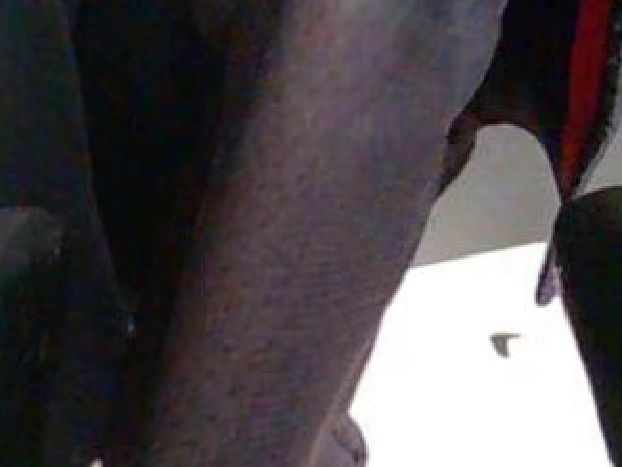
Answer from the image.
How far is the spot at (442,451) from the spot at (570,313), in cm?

Just about 78.0 cm.

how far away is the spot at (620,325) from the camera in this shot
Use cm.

The spot at (620,325) sits about 9.2 cm away.

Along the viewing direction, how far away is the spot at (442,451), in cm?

The camera is 84.9 cm from the spot at (442,451).

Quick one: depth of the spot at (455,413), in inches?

About 34.6 in.

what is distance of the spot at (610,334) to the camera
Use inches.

The spot at (610,334) sits about 3.7 in away.

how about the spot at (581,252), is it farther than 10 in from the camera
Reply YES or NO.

NO

